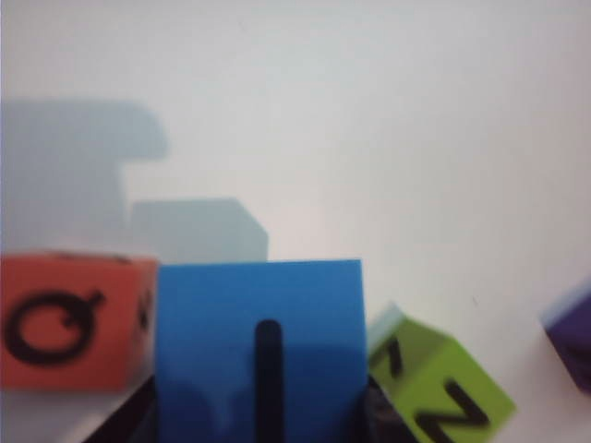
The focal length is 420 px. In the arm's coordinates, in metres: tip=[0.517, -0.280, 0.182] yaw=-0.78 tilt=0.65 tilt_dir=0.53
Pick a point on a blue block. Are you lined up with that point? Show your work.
Blue block: pixel (218, 388)
Spot straight below the gripper: (261, 387)
Gap right in the picture ≈ -0.009 m
Gap up in the picture ≈ -0.001 m
Picture right, in the arm's axes = (cos(yaw), sin(yaw)) = (cos(-0.78), sin(-0.78)) = (0.711, -0.703)
Picture up, in the arm's axes = (-sin(yaw), cos(yaw)) = (0.703, 0.711)
Move = gap right * picture right + gap up * picture up = -0.009 * (0.711, -0.703) + (-0.001) * (0.703, 0.711) = (-0.007, 0.006) m
New position = tip + move = (0.517, -0.280) + (-0.007, 0.006) = (0.510, -0.274) m
Length of the move = sqrt((-0.007)^2 + 0.006^2) = 0.009 m
Lined up (within 0.02 m)? 0.009 < 0.02, so yes
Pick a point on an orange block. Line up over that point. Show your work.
Orange block: pixel (77, 311)
Spot straight below the gripper: (261, 387)
Gap right in the picture ≈ -0.063 m
Gap up in the picture ≈ 0.010 m
Picture right, in the arm's axes = (cos(yaw), sin(yaw)) = (cos(-0.78), sin(-0.78)) = (0.711, -0.703)
Picture up, in the arm's axes = (-sin(yaw), cos(yaw)) = (0.703, 0.711)
Move = gap right * picture right + gap up * picture up = -0.063 * (0.711, -0.703) + 0.010 * (0.703, 0.711) = (-0.038, 0.051) m
New position = tip + move = (0.517, -0.280) + (-0.038, 0.051) = (0.479, -0.229) m
Length of the move = sqrt((-0.038)^2 + 0.051^2) = 0.064 m
Lined up before the move (within 0.02 m)? 0.064 >= 0.02, so no
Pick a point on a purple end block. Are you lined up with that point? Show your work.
Purple end block: pixel (569, 328)
Spot straight below the gripper: (261, 387)
Gap right in the picture ≈ 0.193 m
Gap up in the picture ≈ -0.002 m
Picture right, in the arm's axes = (cos(yaw), sin(yaw)) = (cos(-0.78), sin(-0.78)) = (0.711, -0.703)
Picture up, in the arm's axes = (-sin(yaw), cos(yaw)) = (0.703, 0.711)
Move = gap right * picture right + gap up * picture up = 0.193 * (0.711, -0.703) + (-0.002) * (0.703, 0.711) = (0.136, -0.137) m
New position = tip + move = (0.517, -0.280) + (0.136, -0.137) = (0.653, -0.417) m
Length of the move = sqrt(0.136^2 + (-0.137)^2) = 0.193 m
Lined up (within 0.02 m)? 0.193 >= 0.02, so no
